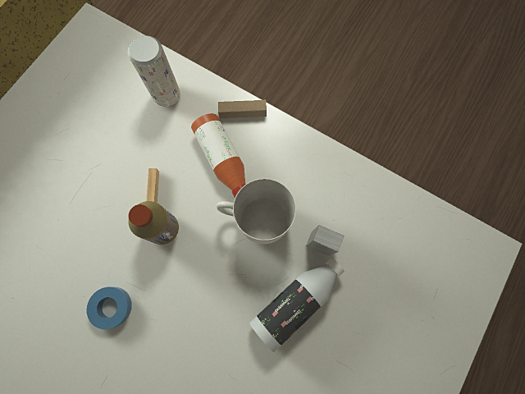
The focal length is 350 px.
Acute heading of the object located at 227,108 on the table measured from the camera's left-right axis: 3°
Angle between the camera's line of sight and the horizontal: 76°
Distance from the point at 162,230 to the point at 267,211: 0.181 m
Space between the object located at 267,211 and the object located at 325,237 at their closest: 0.038 m
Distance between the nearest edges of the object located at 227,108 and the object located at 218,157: 0.009 m
